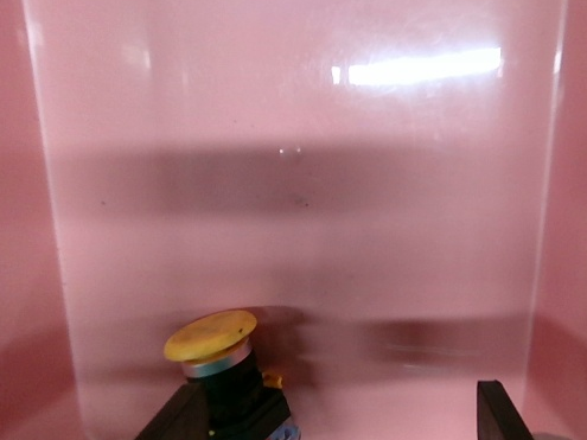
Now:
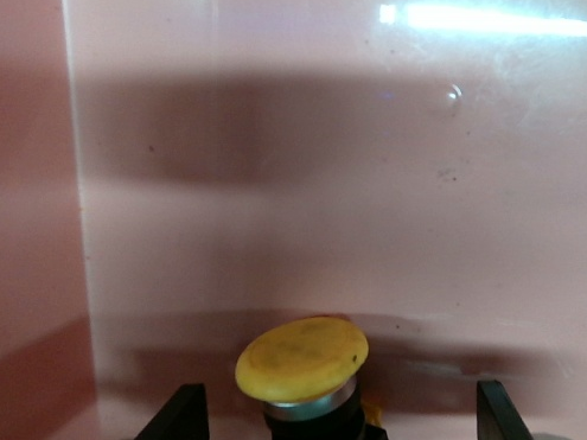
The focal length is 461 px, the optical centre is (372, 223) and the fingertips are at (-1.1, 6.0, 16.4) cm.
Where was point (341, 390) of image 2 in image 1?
[233, 354]
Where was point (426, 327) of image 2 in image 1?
[306, 312]
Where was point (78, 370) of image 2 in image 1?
[61, 367]
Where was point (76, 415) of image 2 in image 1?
[60, 401]
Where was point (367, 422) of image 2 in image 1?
[266, 385]
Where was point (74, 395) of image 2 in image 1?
[58, 384]
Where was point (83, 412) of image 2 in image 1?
[66, 398]
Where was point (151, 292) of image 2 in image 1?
[111, 304]
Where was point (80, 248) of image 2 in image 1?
[58, 276]
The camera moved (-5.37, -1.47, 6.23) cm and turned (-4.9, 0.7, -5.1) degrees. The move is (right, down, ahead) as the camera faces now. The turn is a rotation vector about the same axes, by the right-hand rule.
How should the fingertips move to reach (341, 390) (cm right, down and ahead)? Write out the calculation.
In image 1: (233, 354)
Lens distortion: small
Corrected for the turn = (233, 354) rotated by (4.9, -0.7, 5.1) degrees = (220, 300)
Parallax in x = 220 − 341 = -121 px
Pixels from centre = 220 − 372 = -152 px
Depth = (focal length × move right − pixels from centre × move ahead) ÷ parallax = (461 × (-5.37) − (-152) × 6.23) ÷ (-121) = (-2475.57 − (-946.96)) ÷ (-121) = -1528.61 ÷ (-121) = 12.6 cm
Right of the camera = (x − centre x) × depth ÷ focal length = (341 − 372) × 12.6 ÷ 461 = -0.8 cm
Down from the camera = (y − centre y) × depth ÷ focal length = (390 − 223) × 12.6 ÷ 461 = 4.6 cm
Offset = (right, down, depth) − fingertips = (-0.8, 4.6, 12.6) − (-1.1, 6.0, 16.4) = (0.3, -1.4, -3.8) cm
Between the fingers? maybe
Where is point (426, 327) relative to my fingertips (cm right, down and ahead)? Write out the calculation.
In image 1: (306, 312)
Lens distortion: small
Corrected for the turn = (306, 312) rotated by (4.9, -0.7, 5.1) degrees = (295, 265)
Parallax in x = 295 − 426 = -131 px
Pixels from centre = 295 − 372 = -77 px
Depth = (focal length × move right − pixels from centre × move ahead) ÷ parallax = (461 × (-5.37) − (-77) × 6.23) ÷ (-131) = (-2475.57 − (-479.71)) ÷ (-131) = -1995.86 ÷ (-131) = 15.2 cm
Right of the camera = (x − centre x) × depth ÷ focal length = (426 − 372) × 15.2 ÷ 461 = 1.8 cm
Down from the camera = (y − centre y) × depth ÷ focal length = (327 − 223) × 15.2 ÷ 461 = 3.4 cm
Offset = (right, down, depth) − fingertips = (1.8, 3.4, 15.2) − (-1.1, 6.0, 16.4) = (2.9, -2.6, -1.2) cm
Between the fingers? no
